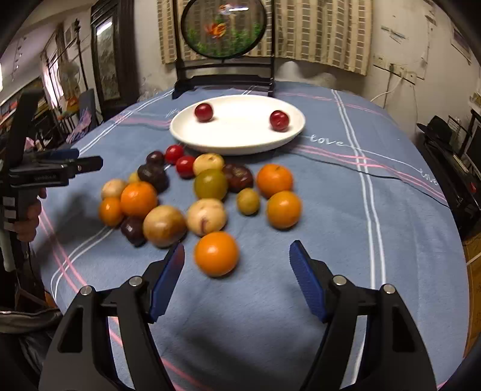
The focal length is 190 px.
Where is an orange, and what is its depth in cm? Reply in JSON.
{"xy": [216, 254], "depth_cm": 13.8}
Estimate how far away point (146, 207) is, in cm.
18.8
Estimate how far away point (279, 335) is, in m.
0.112
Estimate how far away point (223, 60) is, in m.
0.505
